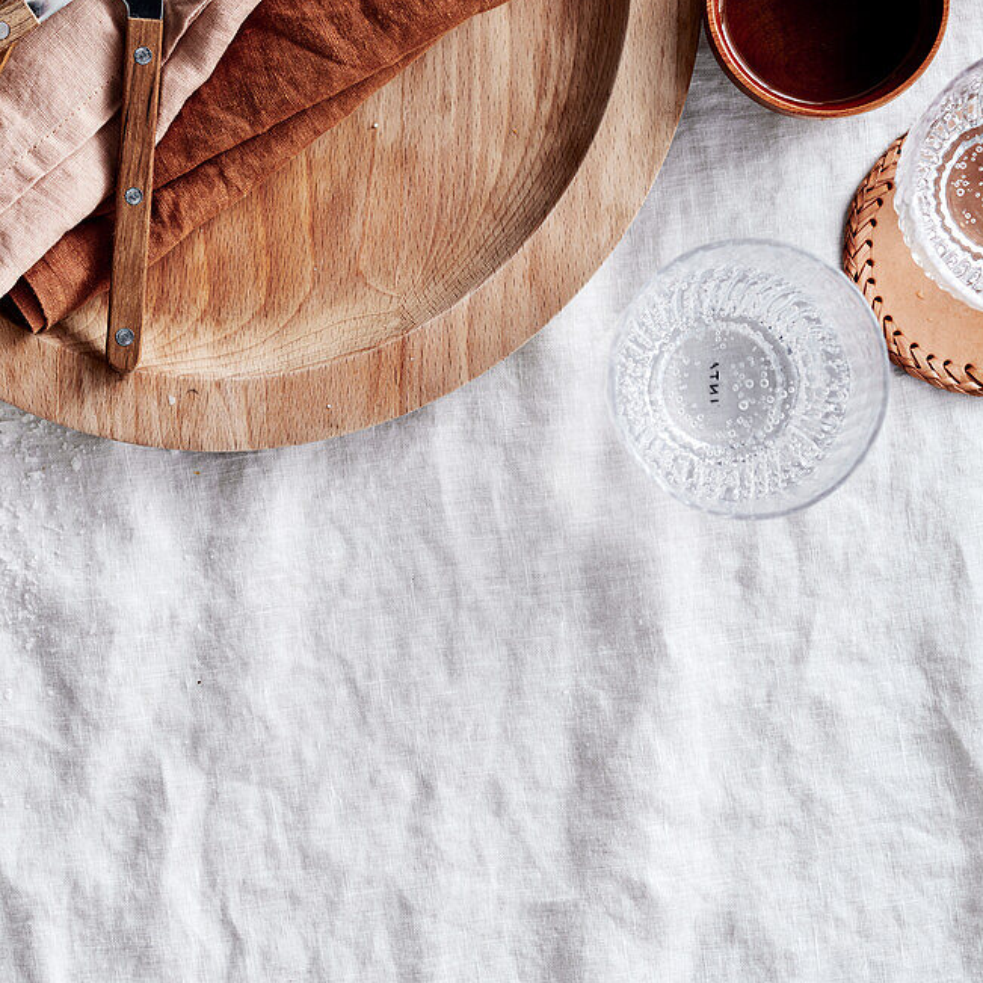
Operator: Does the clear textured drinking glass at 751,376 surpass 5 cm in width?
Robot: Yep.
Operator: how far is the clear textured drinking glass at 751,376 from the round wooden plate at 440,136 in real life
[centimeters] Leave out the unit.
Robot: 13.8
Operator: Estimate depth: the round wooden plate at 440,136. [centimeters] Leave out the unit.
Robot: 60.6
